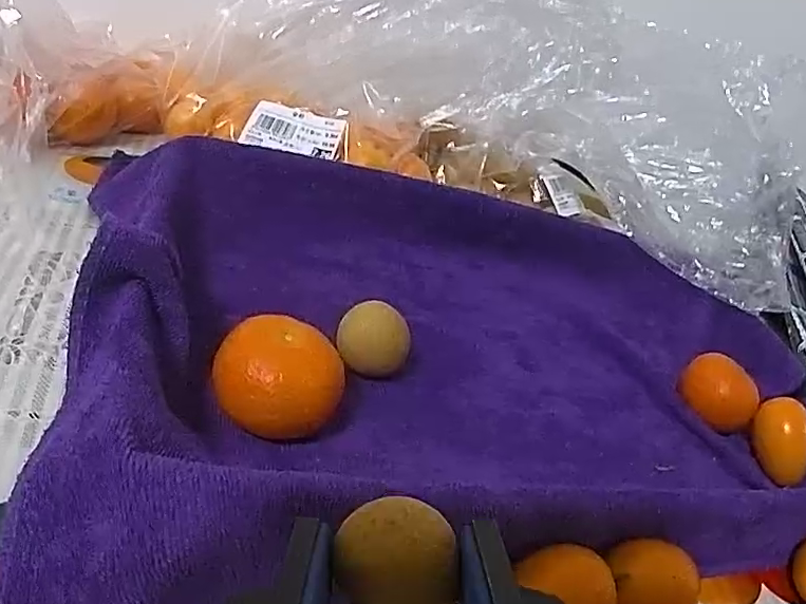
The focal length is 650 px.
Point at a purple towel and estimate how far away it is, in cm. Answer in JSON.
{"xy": [488, 317], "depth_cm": 30.3}
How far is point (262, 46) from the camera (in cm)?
36.8
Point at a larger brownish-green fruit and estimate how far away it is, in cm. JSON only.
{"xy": [395, 562], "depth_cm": 11.4}
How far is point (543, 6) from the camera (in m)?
0.403
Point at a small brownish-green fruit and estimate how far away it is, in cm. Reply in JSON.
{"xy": [372, 335], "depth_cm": 22.7}
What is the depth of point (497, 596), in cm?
9.3
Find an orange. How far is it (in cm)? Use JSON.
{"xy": [277, 377], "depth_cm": 18.6}
